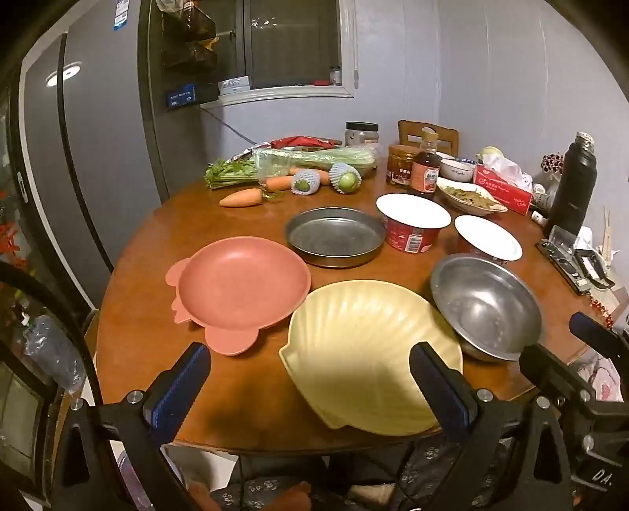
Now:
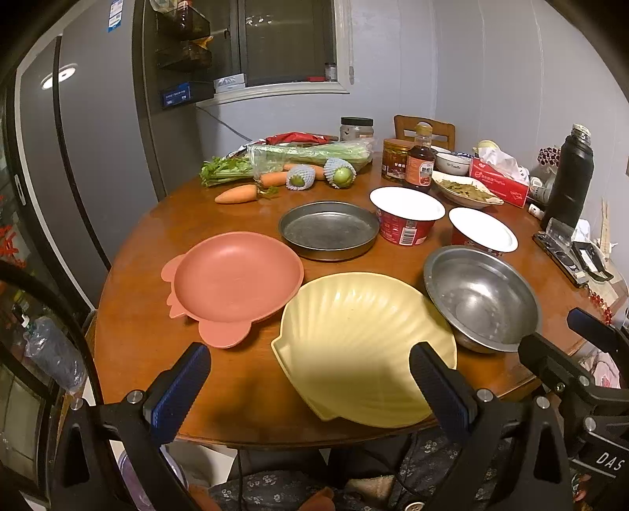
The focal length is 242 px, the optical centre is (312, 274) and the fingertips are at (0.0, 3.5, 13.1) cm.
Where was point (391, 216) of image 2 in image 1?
[397, 223]
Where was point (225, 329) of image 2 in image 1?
[231, 336]
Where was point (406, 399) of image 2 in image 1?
[413, 407]
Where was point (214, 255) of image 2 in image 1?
[219, 260]
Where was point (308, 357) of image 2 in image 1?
[315, 365]
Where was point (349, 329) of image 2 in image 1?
[356, 336]
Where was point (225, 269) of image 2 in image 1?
[231, 274]
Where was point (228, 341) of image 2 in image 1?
[235, 348]
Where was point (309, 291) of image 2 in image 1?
[317, 298]
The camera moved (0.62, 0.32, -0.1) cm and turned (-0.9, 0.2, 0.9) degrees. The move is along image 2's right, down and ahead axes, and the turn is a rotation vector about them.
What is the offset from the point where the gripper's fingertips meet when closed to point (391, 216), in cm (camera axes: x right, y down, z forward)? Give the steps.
Match in image 1: (397, 223)
Lens distortion: small
Corrected for the turn = (397, 223) rotated by (0.9, -0.2, -0.9) degrees = (396, 218)
Disparity in x = 396 - 391 = 5 px, too small to triangulate
Depth by eye ≈ 29.0 cm
Right of the camera ≈ 10.1 cm
Down from the camera ≈ -7.4 cm
Offset = (right, down, depth) - fingertips = (10.1, -7.4, 29.0) - (0.0, 3.5, 13.1) = (10.1, -10.9, 15.9) cm
Between the fingers? no
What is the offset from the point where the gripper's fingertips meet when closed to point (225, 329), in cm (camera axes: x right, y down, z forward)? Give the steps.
Match in image 1: (231, 336)
Lens distortion: small
Corrected for the turn = (231, 336) rotated by (0.9, -0.2, -0.9) degrees = (231, 333)
Disparity in x = 231 - 225 = 6 px, too small to triangulate
Depth by eye ≈ 18.6 cm
Right of the camera ≈ -7.1 cm
Down from the camera ≈ 4.5 cm
Offset = (right, down, depth) - fingertips = (-7.1, 4.5, 18.6) - (0.0, 3.5, 13.1) = (-7.1, 1.0, 5.5) cm
Between the fingers? no
